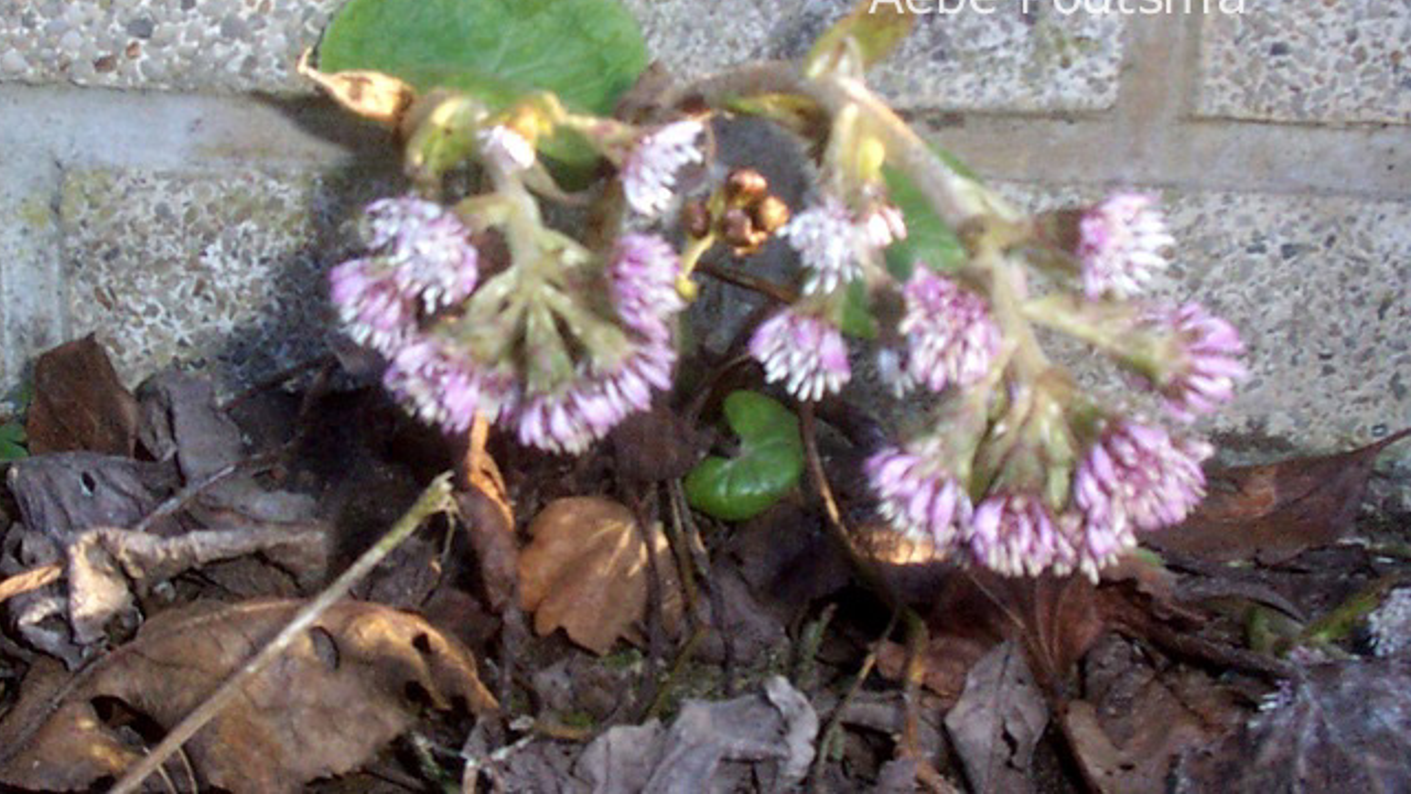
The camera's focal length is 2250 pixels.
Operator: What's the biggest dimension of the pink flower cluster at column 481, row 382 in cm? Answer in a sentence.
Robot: Along its longest axis, the pink flower cluster at column 481, row 382 measures 8.4 cm.
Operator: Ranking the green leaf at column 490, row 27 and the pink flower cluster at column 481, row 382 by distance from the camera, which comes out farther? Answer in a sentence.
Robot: Between the pink flower cluster at column 481, row 382 and the green leaf at column 490, row 27, the one that lies farther from the camera is the green leaf.
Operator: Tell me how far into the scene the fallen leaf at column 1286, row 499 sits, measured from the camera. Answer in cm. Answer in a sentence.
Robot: The distance from the camera to the fallen leaf at column 1286, row 499 is 66.8 cm.
